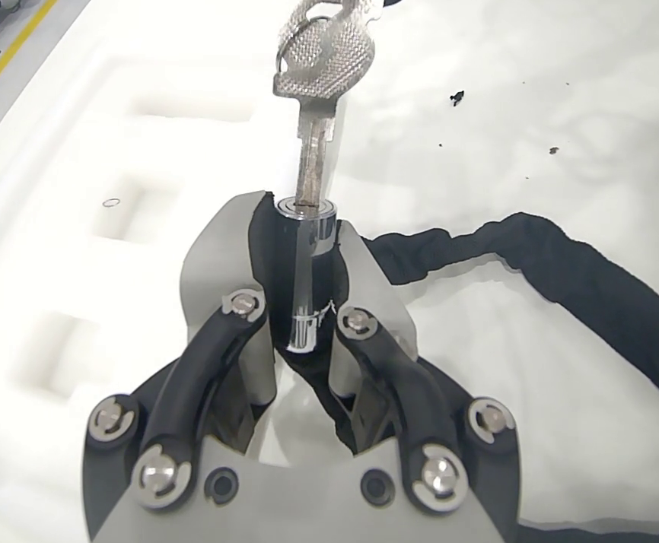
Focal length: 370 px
[request] At what distance from the camera does point column 479, row 14 appear?
[reply] Its depth is about 11.4 inches.
[request] How far is the lock near column 305, row 285 to the silver key near column 326, row 67?
[reply] Approximately 2.3 inches.
[request] Please compare point column 632, row 277 and the silver key near column 326, row 67 and say which is nearer to the camera.
[reply] That would be the silver key near column 326, row 67.
[request] What's the depth to the lock near column 305, row 285?
[reply] Close to 4.0 inches.
[request] Please tell me the depth of point column 627, row 337 as seen from the camera.
[reply] Approximately 7.1 inches.
